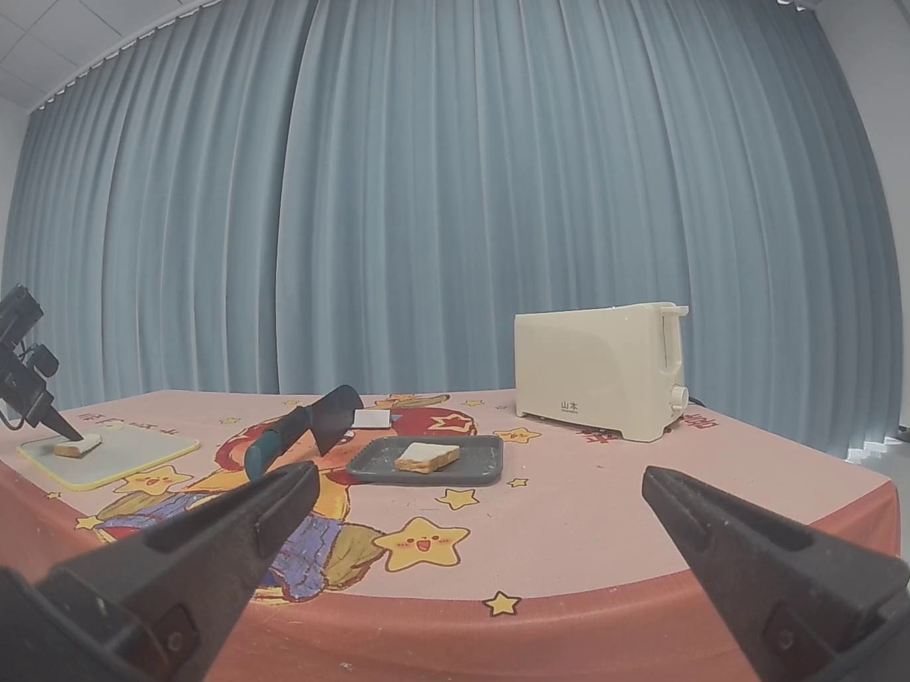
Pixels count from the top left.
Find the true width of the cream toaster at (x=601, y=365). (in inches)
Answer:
5.9 inches
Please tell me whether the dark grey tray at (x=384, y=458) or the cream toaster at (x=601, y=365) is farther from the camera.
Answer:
the cream toaster
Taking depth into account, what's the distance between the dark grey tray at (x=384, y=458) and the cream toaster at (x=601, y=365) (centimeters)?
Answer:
27.4 centimeters
